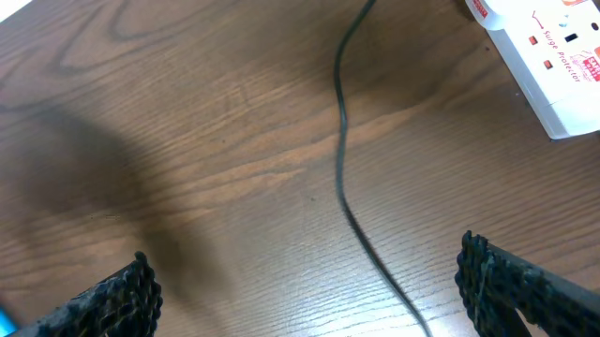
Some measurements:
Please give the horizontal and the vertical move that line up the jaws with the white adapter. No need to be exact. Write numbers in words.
Right by one hundred ninety-one millimetres, then up by seventy millimetres.
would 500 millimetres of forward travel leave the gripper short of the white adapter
No.
